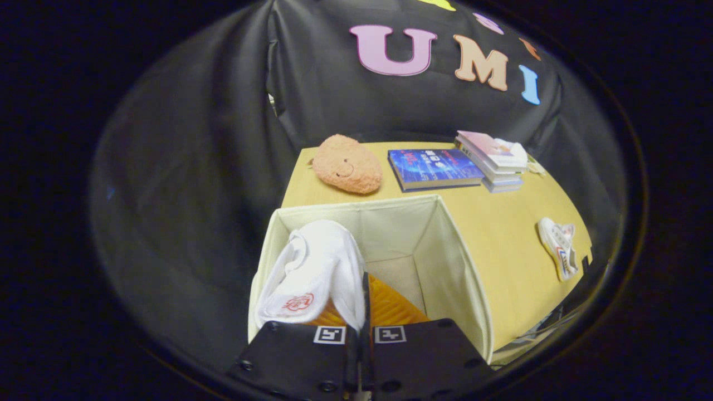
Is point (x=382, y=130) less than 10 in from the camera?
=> Nope
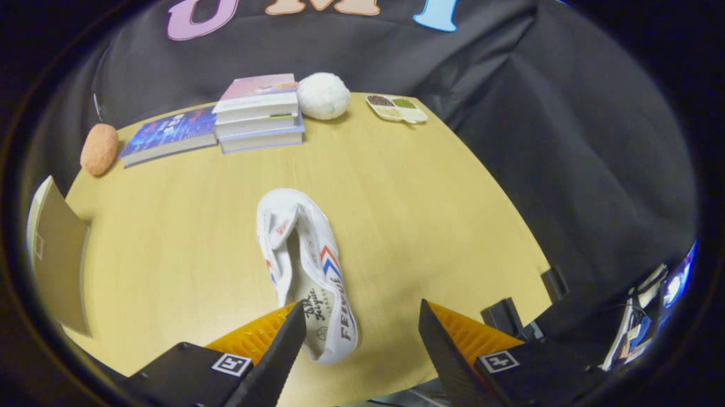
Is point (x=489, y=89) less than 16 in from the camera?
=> Nope
